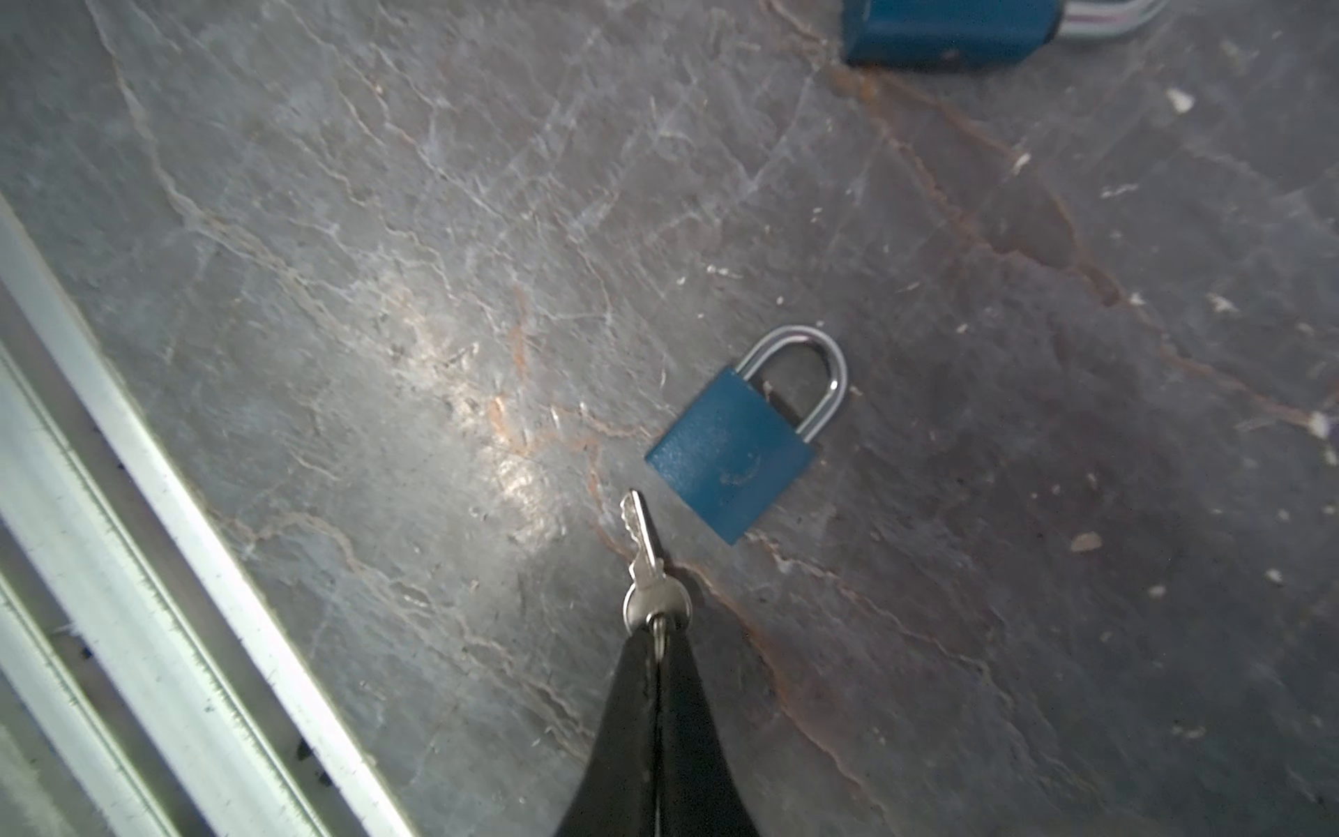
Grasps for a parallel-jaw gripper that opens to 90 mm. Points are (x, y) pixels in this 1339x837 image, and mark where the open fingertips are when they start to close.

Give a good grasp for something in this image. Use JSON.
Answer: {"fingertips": [[671, 337], [835, 499]]}

